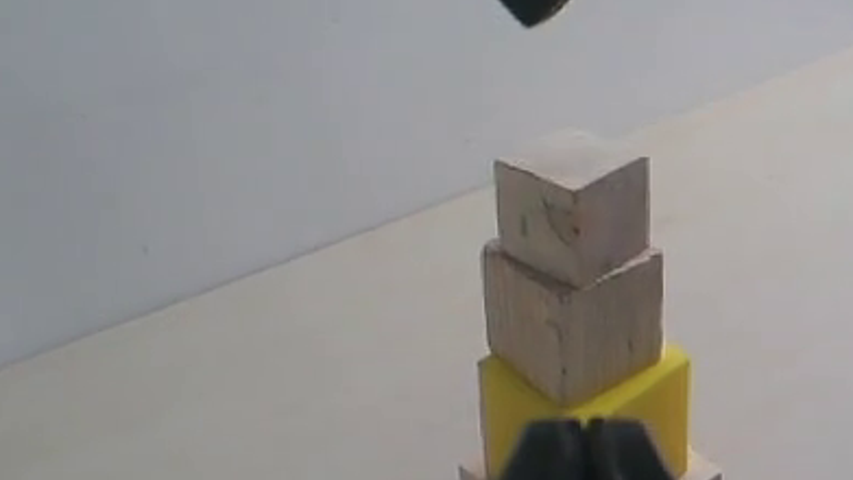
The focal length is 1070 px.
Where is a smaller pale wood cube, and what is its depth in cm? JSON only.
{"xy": [570, 197], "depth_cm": 35.6}
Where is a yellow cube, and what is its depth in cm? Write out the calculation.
Pixel: (653, 398)
Opposite edges: (480, 413), (688, 411)
Apparent size = √((688 - 480)² + (413 - 411)²) = 208 px
Actual size ≈ 8.2 cm
Distance from the camera = focal length · actual size / apparent size = 1070 · 8.2 / 208 = 42.2 cm
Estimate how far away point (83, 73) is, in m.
0.633
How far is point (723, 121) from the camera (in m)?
0.964
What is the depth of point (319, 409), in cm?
61.9
